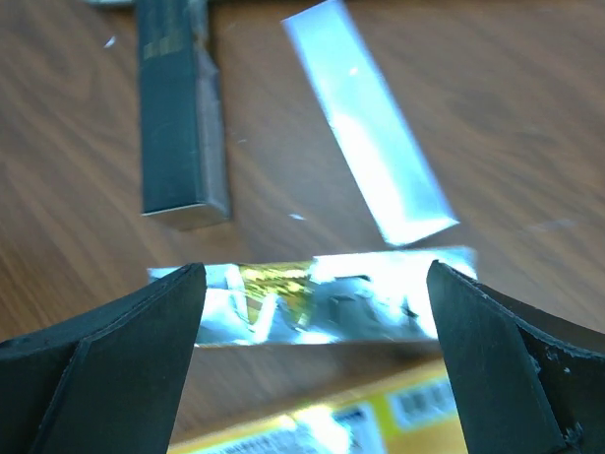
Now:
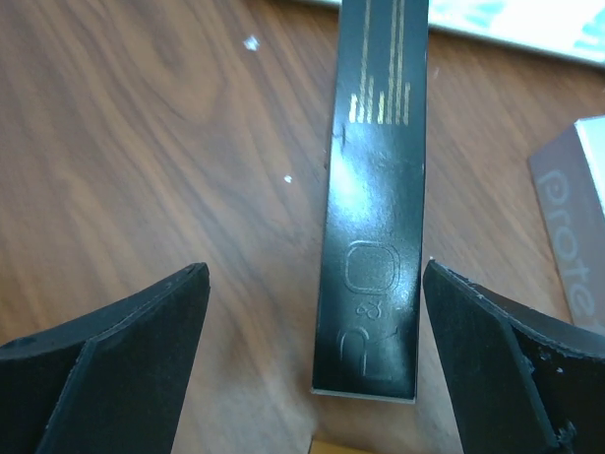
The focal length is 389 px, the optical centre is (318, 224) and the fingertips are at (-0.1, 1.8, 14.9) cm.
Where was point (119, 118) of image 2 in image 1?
[31, 111]
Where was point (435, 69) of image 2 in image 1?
[230, 23]
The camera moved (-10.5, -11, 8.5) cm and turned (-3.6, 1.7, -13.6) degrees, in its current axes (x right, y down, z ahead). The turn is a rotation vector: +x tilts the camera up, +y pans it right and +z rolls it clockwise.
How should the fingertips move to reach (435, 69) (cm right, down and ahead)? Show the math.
In image 1: (230, 23)
Lens distortion: small
Corrected for the turn = (230, 23) rotated by (3.6, -1.7, 13.6) degrees = (269, -27)
Disparity in x = 269 - 435 = -166 px
Pixels from centre = 269 - 318 = -49 px
Depth = (focal length * move right - pixels from centre * move ahead) / disparity = (389 * (-10.5) - (-49) * 8.5) / (-166) = (-4084.5 - (-416.5)) / (-166) = -3668 / (-166) = 22.1 cm
Right of the camera ≈ 6.7 cm
Down from the camera ≈ -8.9 cm
Offset = (right, down, depth) - fingertips = (6.7, -8.9, 22.1) - (-0.1, 1.8, 14.9) = (6.8, -10.7, 7.2) cm
If I closed now, would that point be between the fingertips? no
